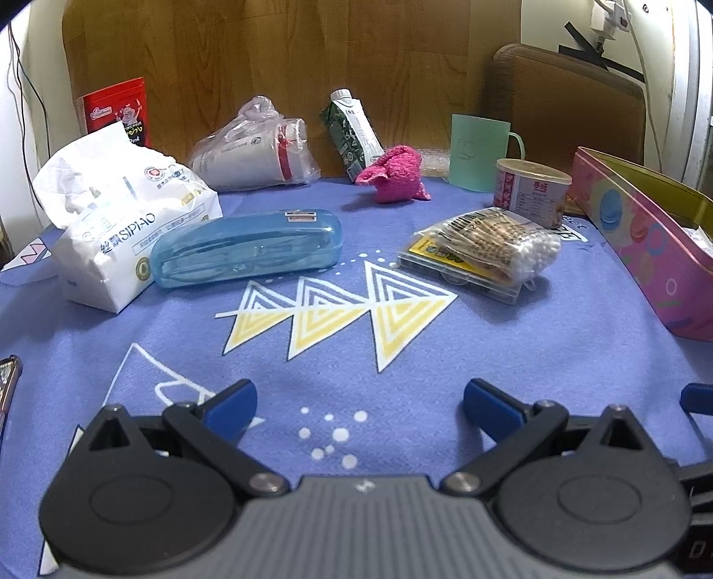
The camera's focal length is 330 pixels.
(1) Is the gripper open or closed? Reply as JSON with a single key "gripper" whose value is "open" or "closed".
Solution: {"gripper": "open"}
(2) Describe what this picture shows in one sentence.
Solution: A two-fingered black gripper is held over a table with a patterned cloth, on which assorted household items such as a pack of tissues, a carton, a mug and some packaged goods are spread out.
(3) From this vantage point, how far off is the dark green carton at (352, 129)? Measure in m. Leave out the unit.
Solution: 0.388
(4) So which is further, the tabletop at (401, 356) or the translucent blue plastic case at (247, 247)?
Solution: translucent blue plastic case
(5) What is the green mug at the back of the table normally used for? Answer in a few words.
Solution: Holding drinks
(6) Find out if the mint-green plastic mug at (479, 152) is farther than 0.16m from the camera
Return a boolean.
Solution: True
